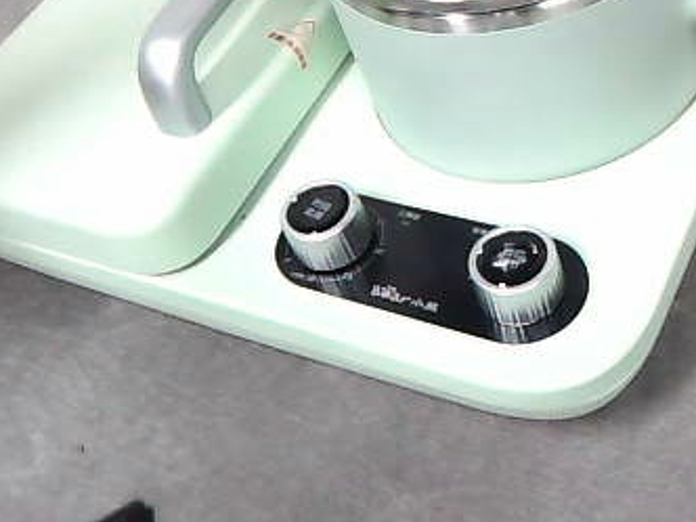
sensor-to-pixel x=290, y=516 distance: 384 mm
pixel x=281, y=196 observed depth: 421 mm
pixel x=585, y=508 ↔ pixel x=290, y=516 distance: 119 mm
